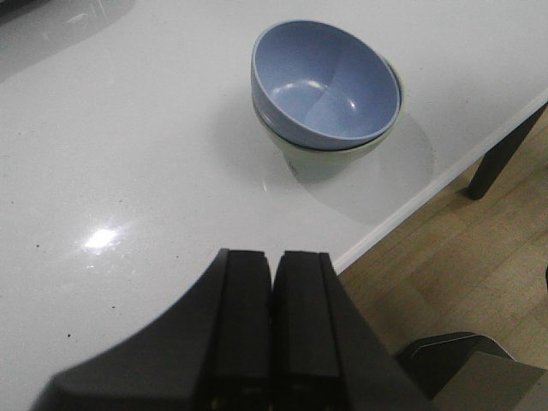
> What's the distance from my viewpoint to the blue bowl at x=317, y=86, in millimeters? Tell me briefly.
Approximately 417 millimeters.
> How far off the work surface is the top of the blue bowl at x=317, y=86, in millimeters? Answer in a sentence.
Its top is 97 millimeters up.
